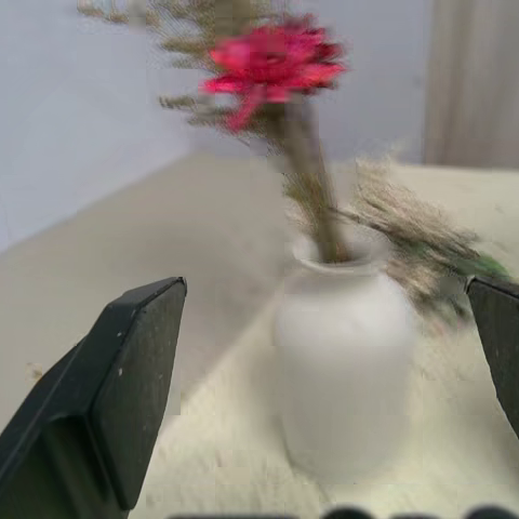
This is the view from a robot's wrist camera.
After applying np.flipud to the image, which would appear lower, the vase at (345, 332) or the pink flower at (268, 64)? The pink flower
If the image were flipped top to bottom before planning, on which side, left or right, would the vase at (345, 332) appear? Right
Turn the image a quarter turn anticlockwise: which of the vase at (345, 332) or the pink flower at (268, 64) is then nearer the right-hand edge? The vase
